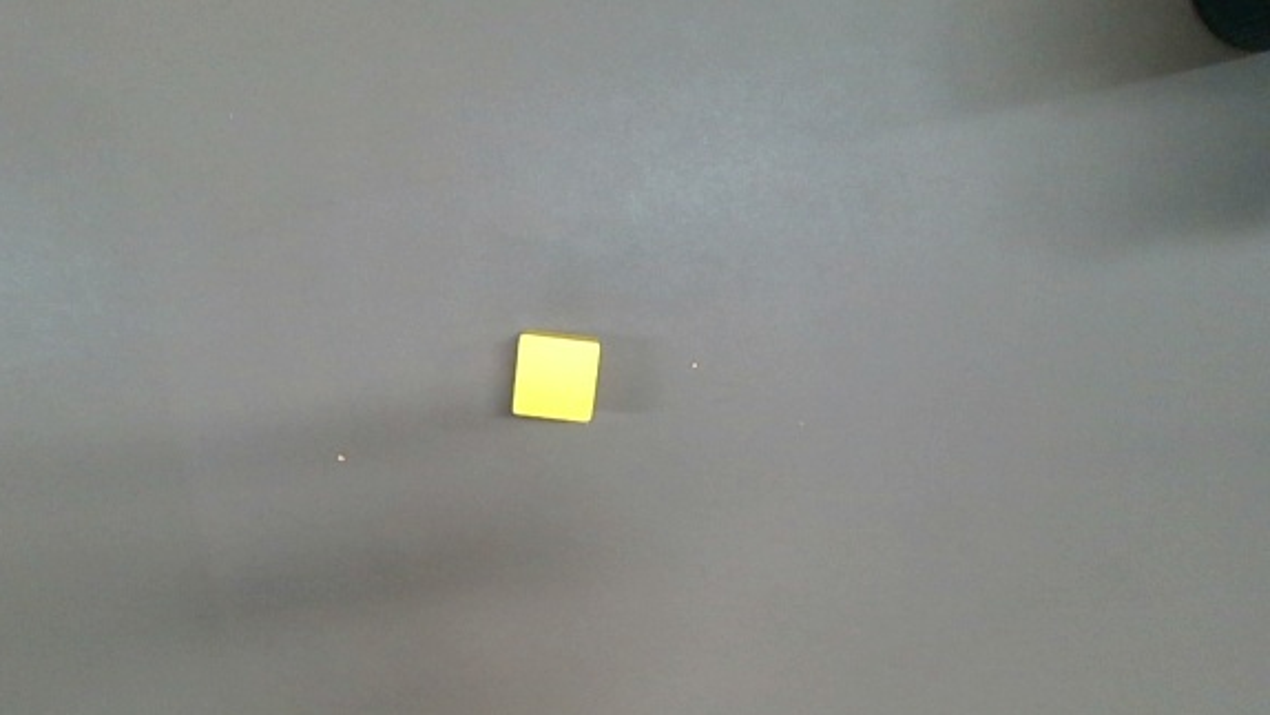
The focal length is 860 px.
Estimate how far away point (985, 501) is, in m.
0.580
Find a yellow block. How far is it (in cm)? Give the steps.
Pixel: (554, 379)
Edge pixels: (511, 373), (599, 380)
Span in pixels = √((599 − 511)² + (380 − 373)²) = 88 px
Actual span ≈ 5.3 cm
Depth = focal length × actual span ÷ span in pixels = 860 × 5.3 ÷ 88 = 51.8 cm
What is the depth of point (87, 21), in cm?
52.5
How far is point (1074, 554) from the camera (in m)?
0.587
